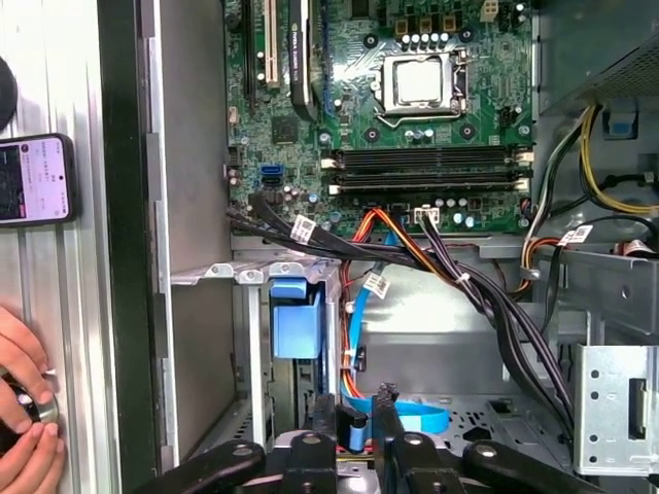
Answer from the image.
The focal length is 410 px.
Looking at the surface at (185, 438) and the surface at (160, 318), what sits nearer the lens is the surface at (160, 318).
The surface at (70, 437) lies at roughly 390 mm from the camera.
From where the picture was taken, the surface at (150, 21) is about 187 mm away.
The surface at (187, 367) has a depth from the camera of 262 mm.
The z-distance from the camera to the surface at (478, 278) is 276 mm.
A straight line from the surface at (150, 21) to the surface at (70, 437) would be 391 mm long.
